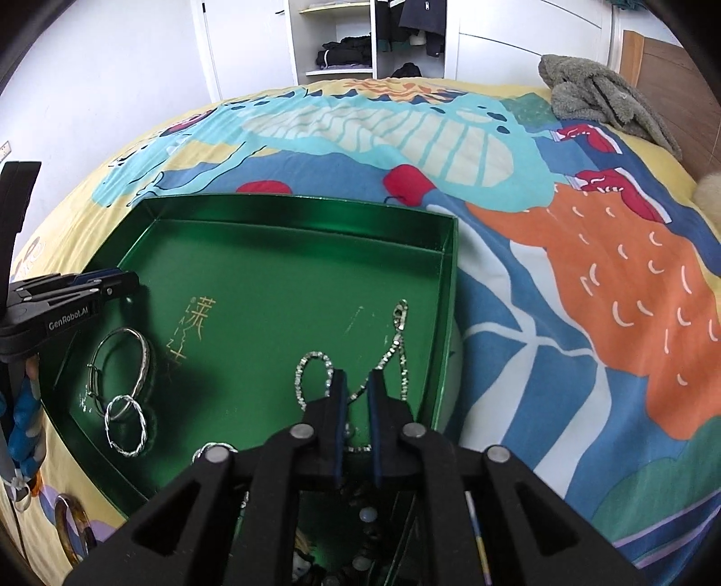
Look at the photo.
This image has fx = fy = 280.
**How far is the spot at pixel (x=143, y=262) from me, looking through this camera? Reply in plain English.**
The camera is 7.8 in from the spot at pixel (x=143, y=262).

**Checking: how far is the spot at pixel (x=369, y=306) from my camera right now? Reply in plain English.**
Roughly 6.3 in from the viewpoint.

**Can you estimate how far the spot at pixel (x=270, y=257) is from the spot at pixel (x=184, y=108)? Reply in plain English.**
92.7 in

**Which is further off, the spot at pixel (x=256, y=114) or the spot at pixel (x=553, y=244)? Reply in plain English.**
The spot at pixel (x=256, y=114), by depth.

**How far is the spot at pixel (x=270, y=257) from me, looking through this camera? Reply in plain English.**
The spot at pixel (x=270, y=257) sits about 7.4 in away.

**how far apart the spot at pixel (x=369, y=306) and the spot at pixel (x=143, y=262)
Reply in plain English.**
Around 8.4 in, point to point.

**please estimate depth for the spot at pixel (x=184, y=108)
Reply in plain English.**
Approximately 57.1 in.

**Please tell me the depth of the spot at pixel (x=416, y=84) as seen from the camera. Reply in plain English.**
It's about 21.8 in away.

